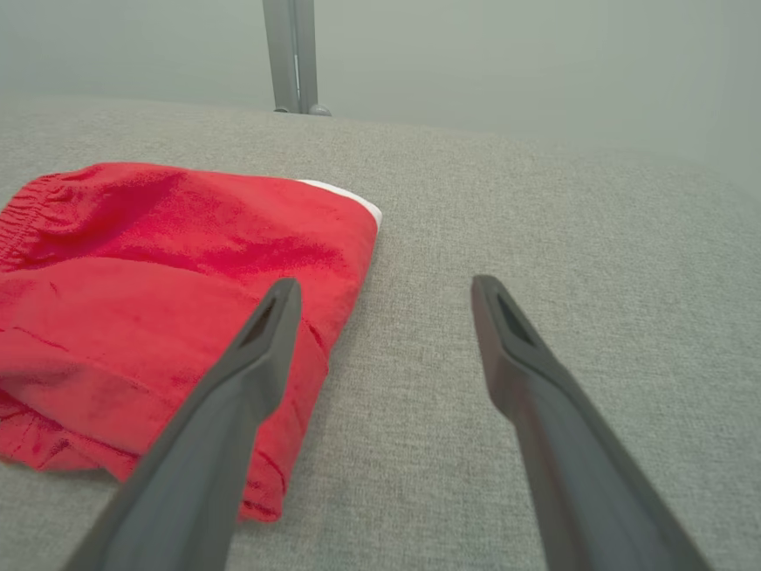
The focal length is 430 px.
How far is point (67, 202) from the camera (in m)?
0.203
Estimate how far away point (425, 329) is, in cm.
21.3
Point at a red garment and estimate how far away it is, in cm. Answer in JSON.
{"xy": [62, 332], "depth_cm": 14.2}
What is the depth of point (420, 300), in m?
0.226
